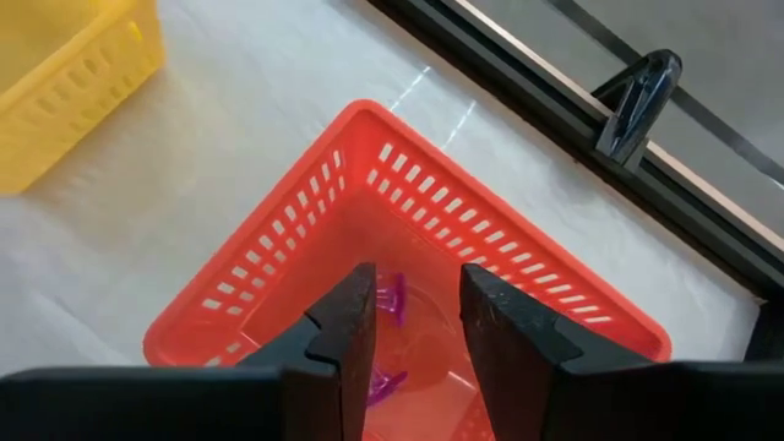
Prompt: Looking down the gripper's axis, how far ahead of the tips is the orange basket located at (374, 201)? Roughly is fine. Use a full sentence.
Response: The approach-axis offset between the TCP and the orange basket located at (374, 201) is 4 in.

Prompt: hmm, the orange basket located at (374, 201)... left of my hand or right? Use a full sentence.
Response: Horizontally, the orange basket located at (374, 201) is offset from the gripper to the left.

